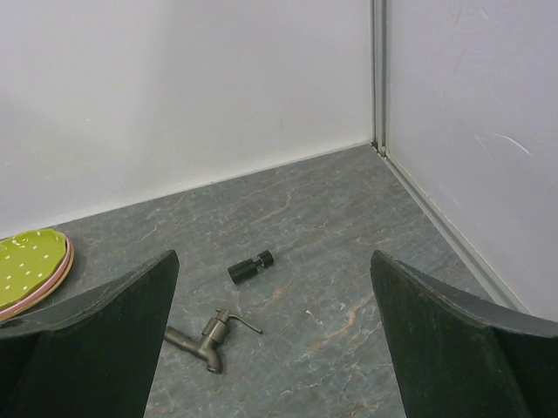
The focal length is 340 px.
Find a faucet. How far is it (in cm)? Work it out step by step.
Location: (214, 334)
Edge pixels: (195, 356), (228, 311)
Span in pixels = sqrt((228 - 195)^2 + (356 - 311)^2) = 56 px
Physical span: about 6.9 cm
Distance = focal length * physical span / span in pixels = 340 * 6.9 / 56 = 41.9 cm
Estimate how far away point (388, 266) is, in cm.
12.6
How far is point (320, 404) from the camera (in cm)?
37.8
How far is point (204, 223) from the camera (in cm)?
65.8
